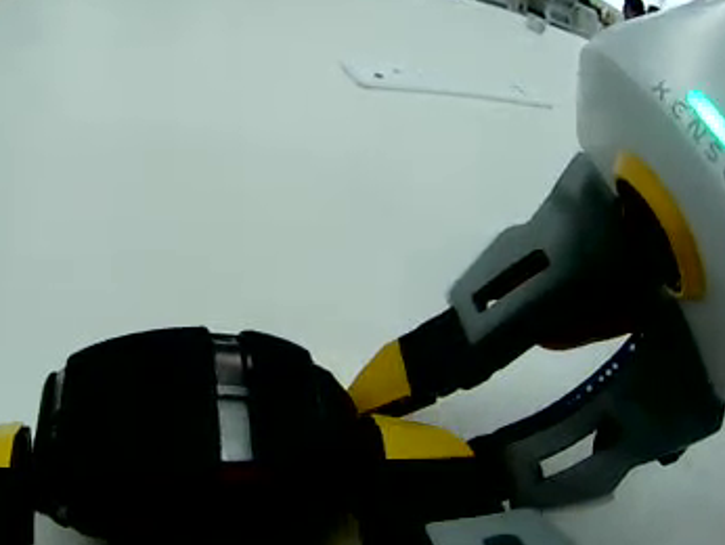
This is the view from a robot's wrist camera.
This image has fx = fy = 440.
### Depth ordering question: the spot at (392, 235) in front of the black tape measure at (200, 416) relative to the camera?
no

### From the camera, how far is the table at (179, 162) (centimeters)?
About 25.7 centimeters.

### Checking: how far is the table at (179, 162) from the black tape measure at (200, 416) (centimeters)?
Roughly 22.0 centimeters.

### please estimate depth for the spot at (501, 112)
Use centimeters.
The camera is 46.3 centimeters from the spot at (501, 112).

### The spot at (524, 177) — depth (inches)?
Close to 14.6 inches.

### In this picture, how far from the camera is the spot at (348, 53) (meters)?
It's 0.461 meters away.

